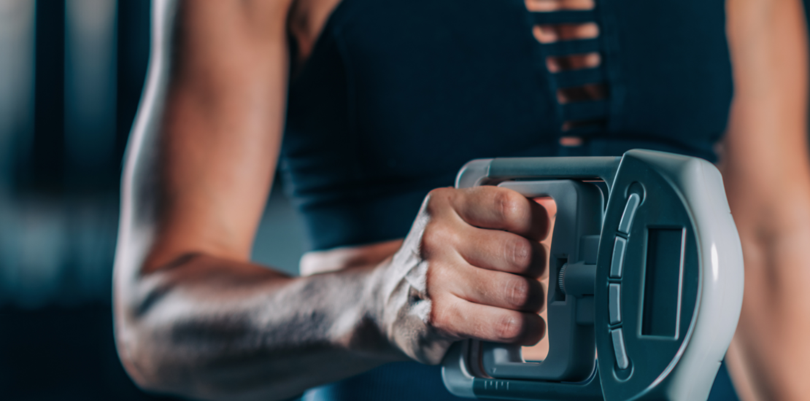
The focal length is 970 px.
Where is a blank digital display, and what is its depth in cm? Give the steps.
Location: (662, 282)
Endpoints: (658, 335), (667, 228)
Size in pixels = sqrt((667 - 658)**2 + (335 - 228)**2) = 107 px
True size ~ 5.0 cm
Distance from the camera = focal length * true size / size in pixels = 970 * 5.0 / 107 = 45.3 cm
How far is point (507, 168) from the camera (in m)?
0.516
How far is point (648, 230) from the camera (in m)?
0.459
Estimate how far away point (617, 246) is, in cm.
47.1
